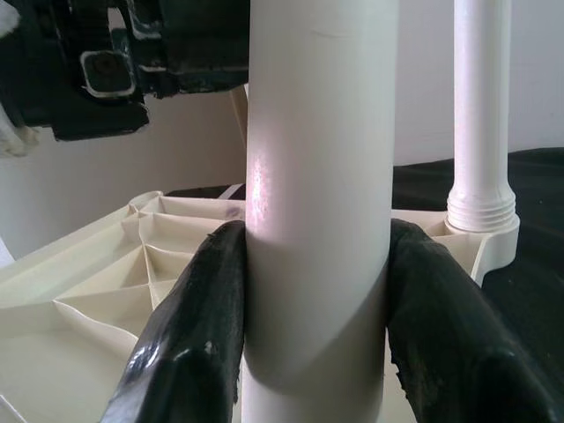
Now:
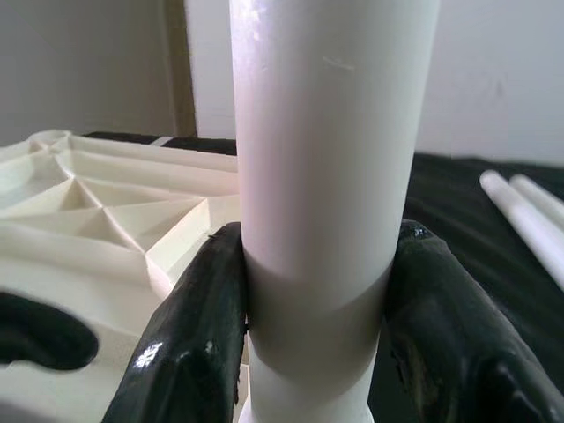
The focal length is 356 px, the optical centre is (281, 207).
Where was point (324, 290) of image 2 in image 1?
moved
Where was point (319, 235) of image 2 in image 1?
moved
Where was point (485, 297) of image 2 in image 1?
on the gripper
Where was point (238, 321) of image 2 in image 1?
on the gripper
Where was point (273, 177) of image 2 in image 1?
moved
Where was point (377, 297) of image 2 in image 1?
on the gripper
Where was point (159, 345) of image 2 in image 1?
on the gripper
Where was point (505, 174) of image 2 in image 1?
out of view
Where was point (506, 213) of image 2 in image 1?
out of view
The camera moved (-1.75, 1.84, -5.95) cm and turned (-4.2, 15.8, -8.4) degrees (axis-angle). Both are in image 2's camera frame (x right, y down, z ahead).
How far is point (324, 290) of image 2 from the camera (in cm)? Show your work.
Match in image 1: it moved, so can't triangulate
Depth ≈ 6.9 cm
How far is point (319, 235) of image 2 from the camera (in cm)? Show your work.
Match in image 1: it moved, so can't triangulate
Depth ≈ 6.4 cm
